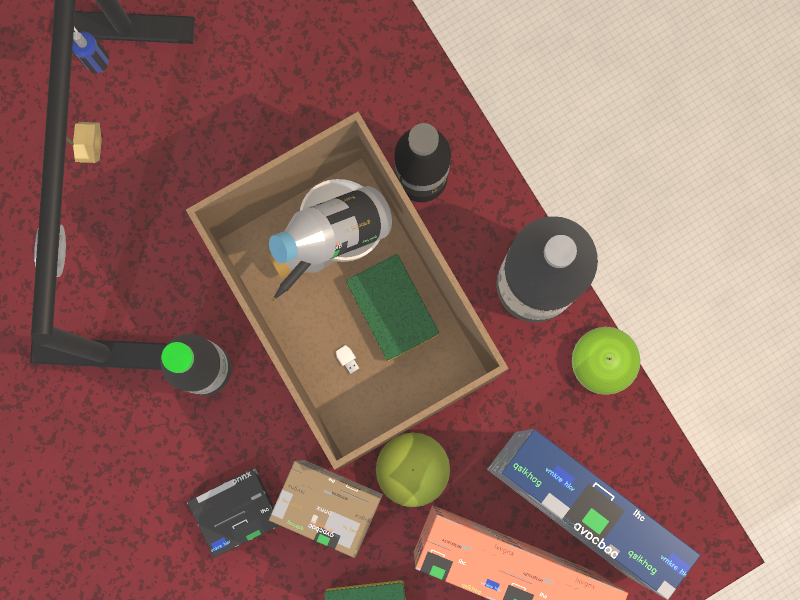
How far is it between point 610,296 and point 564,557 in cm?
82.5

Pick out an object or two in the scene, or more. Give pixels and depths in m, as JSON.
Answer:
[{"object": "bottle", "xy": [195, 365], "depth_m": 1.657}]

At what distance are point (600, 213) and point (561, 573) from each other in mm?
1135

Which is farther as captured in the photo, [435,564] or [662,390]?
[662,390]

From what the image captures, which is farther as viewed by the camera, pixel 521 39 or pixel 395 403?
pixel 521 39

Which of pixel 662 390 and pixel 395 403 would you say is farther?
pixel 662 390

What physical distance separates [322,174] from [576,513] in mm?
508

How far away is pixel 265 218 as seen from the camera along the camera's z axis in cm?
186.3

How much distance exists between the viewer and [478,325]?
163.3 centimetres

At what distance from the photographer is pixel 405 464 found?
69.51 inches

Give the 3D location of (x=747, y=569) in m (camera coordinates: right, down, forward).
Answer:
(0.388, 0.301, 1.827)

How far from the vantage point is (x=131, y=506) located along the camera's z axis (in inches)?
72.30

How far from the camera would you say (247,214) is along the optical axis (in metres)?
1.811

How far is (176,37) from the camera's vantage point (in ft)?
6.146

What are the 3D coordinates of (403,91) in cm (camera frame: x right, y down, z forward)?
(0.4, -23.9, 187.9)

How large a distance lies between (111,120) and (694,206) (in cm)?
107.8

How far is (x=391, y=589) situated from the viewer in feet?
5.879

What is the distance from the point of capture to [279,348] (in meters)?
1.803
